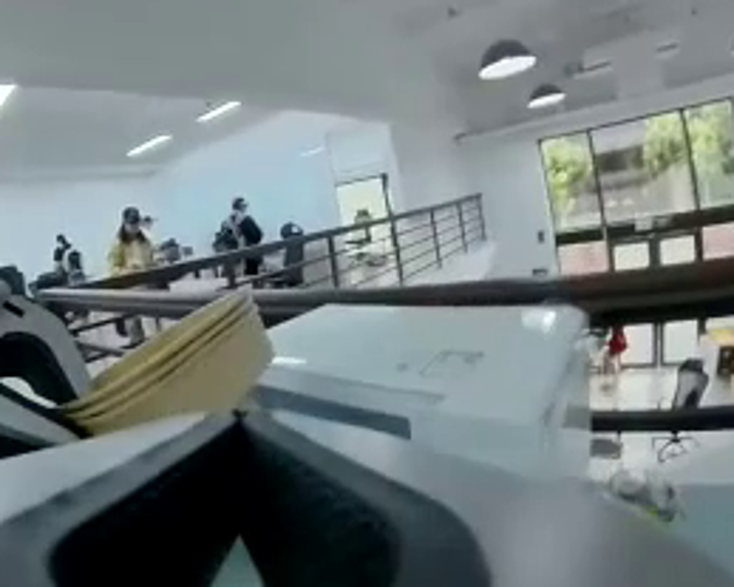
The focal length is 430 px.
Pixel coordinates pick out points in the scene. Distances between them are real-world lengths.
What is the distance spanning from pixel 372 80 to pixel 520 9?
6.347ft

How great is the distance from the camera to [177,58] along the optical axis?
7.396 ft

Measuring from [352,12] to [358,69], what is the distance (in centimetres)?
62.8

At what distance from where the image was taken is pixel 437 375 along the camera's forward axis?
16.87 inches

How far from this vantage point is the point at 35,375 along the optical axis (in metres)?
0.27

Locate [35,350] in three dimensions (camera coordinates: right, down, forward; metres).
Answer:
(-0.227, 0.052, 0.249)

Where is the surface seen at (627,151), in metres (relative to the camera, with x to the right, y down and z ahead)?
(3.704, -1.762, 5.594)

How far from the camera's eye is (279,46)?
2.98 metres

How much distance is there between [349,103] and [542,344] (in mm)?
3833

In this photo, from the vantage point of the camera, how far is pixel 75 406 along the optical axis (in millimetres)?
246

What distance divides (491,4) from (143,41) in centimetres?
373.8

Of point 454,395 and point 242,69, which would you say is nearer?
point 454,395

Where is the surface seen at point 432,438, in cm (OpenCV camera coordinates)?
(5.6, 12.1, 37.3)

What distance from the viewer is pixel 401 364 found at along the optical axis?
1.558 ft

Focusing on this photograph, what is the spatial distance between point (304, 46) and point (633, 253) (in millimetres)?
5401

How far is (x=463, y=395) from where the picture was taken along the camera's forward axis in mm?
380

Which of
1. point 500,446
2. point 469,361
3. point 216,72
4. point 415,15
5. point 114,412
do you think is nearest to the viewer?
point 114,412

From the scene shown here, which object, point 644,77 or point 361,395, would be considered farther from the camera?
point 644,77

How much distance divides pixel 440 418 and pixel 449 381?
2.19 inches

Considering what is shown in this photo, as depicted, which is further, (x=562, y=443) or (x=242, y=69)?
(x=242, y=69)

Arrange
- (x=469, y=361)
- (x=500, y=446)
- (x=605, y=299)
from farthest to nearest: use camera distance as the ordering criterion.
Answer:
(x=605, y=299), (x=469, y=361), (x=500, y=446)

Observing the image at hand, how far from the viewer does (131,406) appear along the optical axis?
26.3 centimetres

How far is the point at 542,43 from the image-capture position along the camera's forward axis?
4.95 m
